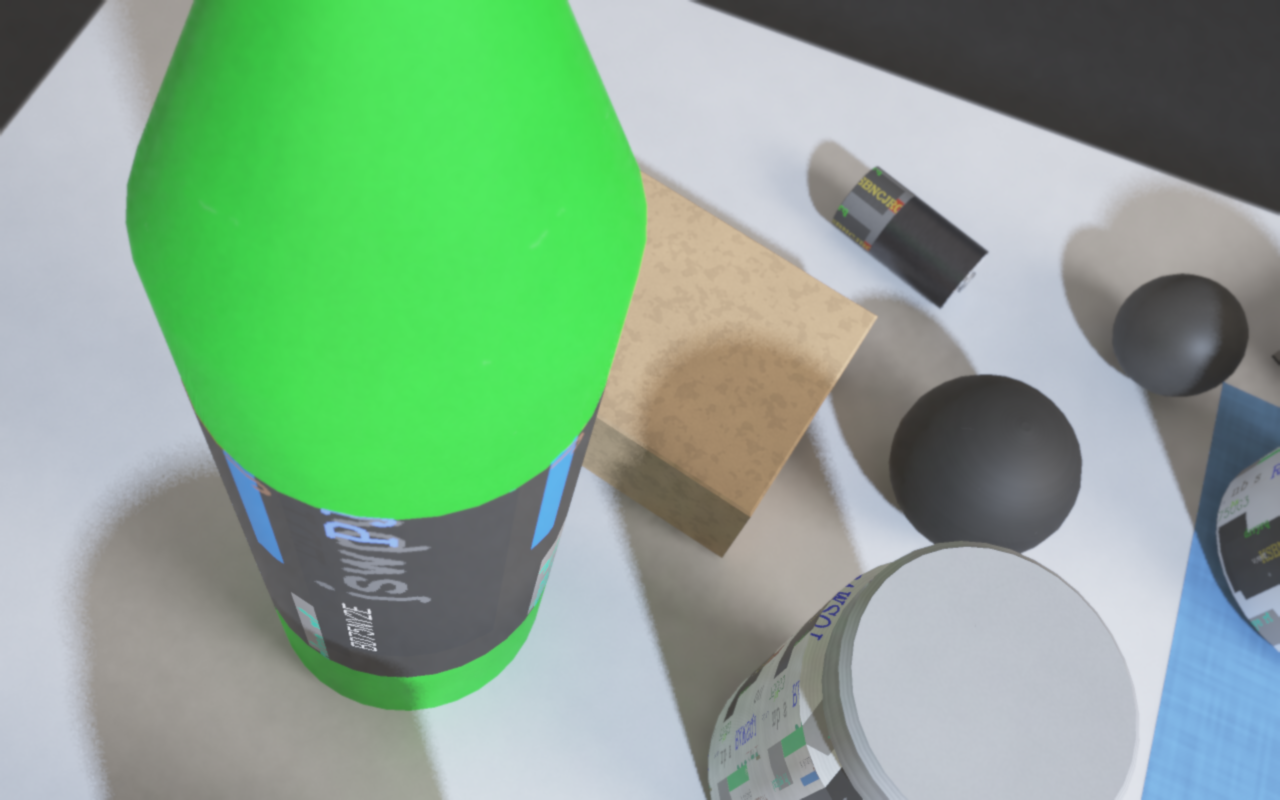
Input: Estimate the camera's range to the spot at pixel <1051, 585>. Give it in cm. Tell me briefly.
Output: 23.9 centimetres, roughly.
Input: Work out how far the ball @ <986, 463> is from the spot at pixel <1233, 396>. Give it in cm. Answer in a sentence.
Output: My estimate is 15.0 centimetres.
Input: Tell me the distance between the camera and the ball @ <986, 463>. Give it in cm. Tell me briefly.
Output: Depth: 32.3 centimetres.
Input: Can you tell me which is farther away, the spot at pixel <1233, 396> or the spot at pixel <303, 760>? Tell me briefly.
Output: Farther: the spot at pixel <1233, 396>
